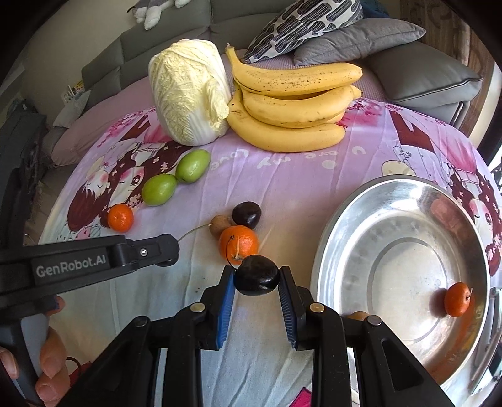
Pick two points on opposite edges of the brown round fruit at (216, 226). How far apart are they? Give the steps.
Actual size: about 2.4 cm
Endpoints: (210, 233), (227, 216)
Apparent size = sqrt((227 - 210)^2 + (233 - 216)^2) = 24 px
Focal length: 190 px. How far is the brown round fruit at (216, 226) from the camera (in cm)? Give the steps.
Distance from the camera = focal length * actual size / apparent size = 190 * 2.4 / 24 = 19.0 cm
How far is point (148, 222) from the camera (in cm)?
23.8
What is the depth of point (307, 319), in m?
0.075
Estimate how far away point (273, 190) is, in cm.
22.1
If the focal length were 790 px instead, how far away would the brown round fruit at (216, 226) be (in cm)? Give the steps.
Distance from the camera = focal length * actual size / apparent size = 790 * 2.4 / 24 = 79.0 cm
